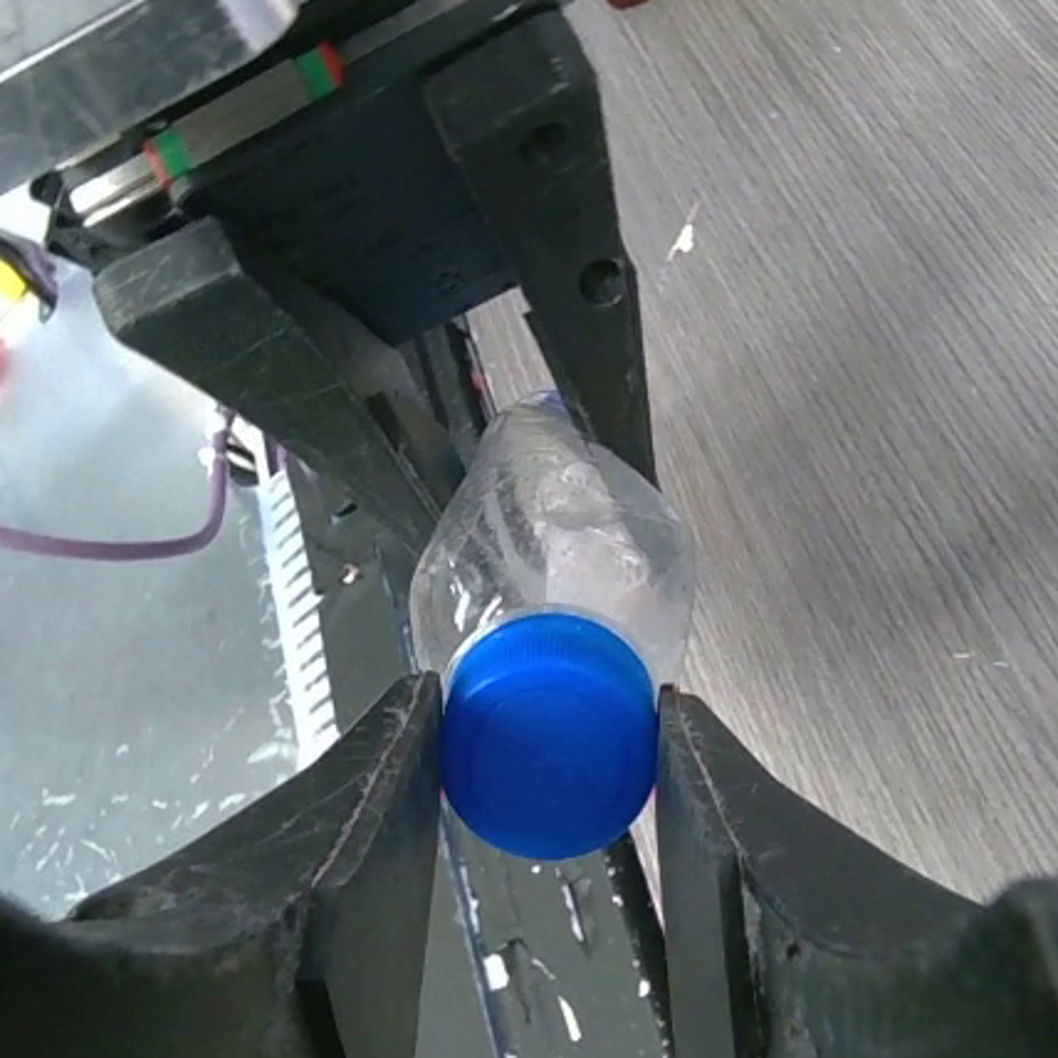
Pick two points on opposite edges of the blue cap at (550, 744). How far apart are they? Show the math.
True span ≈ 3.2 cm
Endpoints: (550, 614), (550, 859)
Span in the image = 859 - 614 = 245 px
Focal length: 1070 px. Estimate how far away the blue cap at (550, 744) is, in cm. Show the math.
Depth = focal length * true span / span in the image = 1070 * 3.2 / 245 = 14.0 cm
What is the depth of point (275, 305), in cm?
15.6
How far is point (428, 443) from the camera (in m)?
0.207
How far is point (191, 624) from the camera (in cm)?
52.1
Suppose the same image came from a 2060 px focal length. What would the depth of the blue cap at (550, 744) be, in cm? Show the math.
Depth = focal length * true span / span in the image = 2060 * 3.2 / 245 = 26.9 cm
